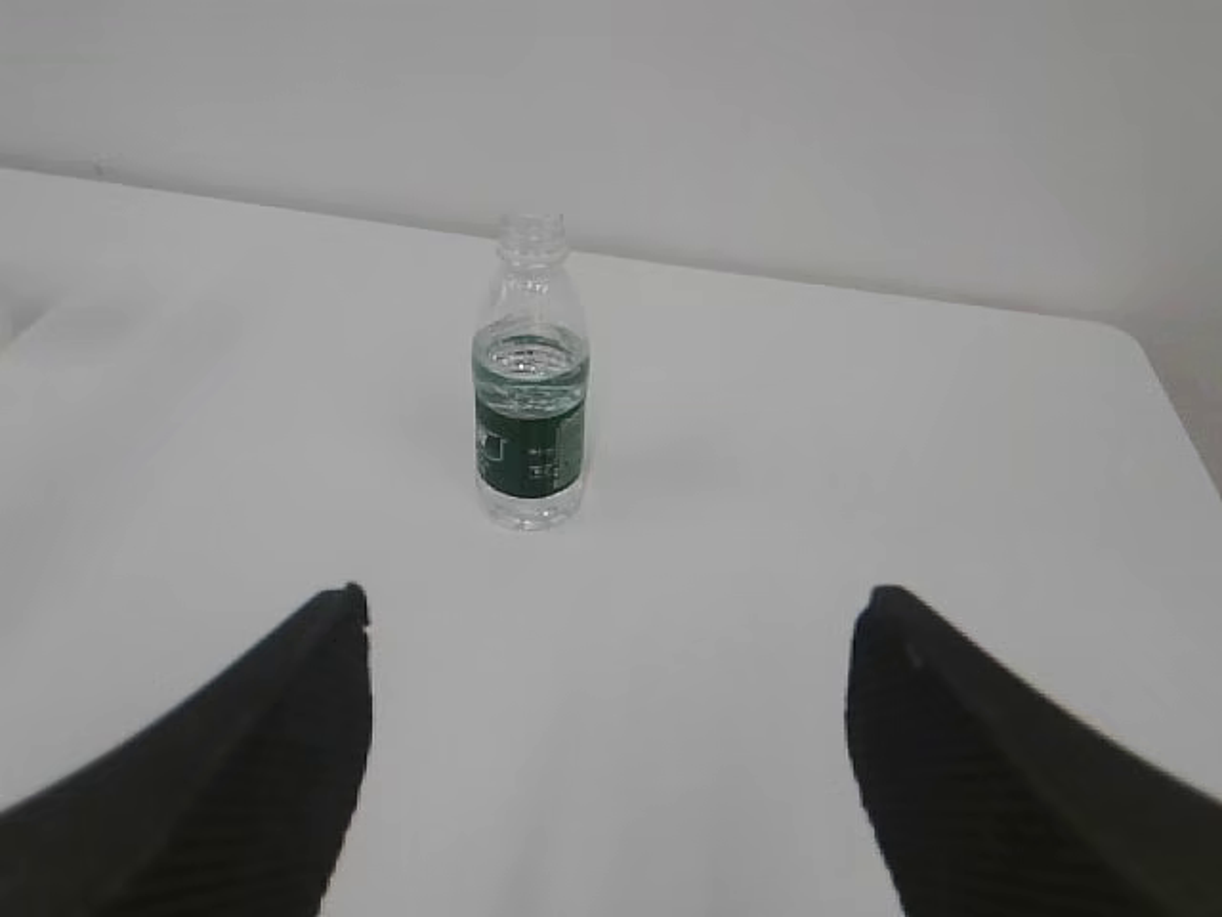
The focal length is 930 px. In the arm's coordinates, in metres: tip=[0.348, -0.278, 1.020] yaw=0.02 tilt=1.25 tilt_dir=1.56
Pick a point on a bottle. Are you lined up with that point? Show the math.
Bottle: pixel (526, 381)
Going straight down, the gripper lands: below the image
Gap right in the image ≈ -0.014 m
Gap up in the image ≈ 0.276 m
Image right, in the arm's axes = (cos(yaw), sin(yaw)) = (cos(0.02), sin(0.02)) = (1.000, 0.020)
Image up, in the arm's axes = (-sin(yaw), cos(yaw)) = (-0.020, 1.000)
Move = gap right × image right + gap up × image up = -0.014 × (1.000, 0.020) + 0.276 × (-0.020, 1.000) = (-0.020, 0.276) m
Target = tip + move = (0.348, -0.278) + (-0.020, 0.276) = (0.328, -0.002) m
Length of the move = √((-0.020)² + 0.276²) = 0.277 m
Lined up (within 0.02 m)? 0.277 ≥ 0.02, so no
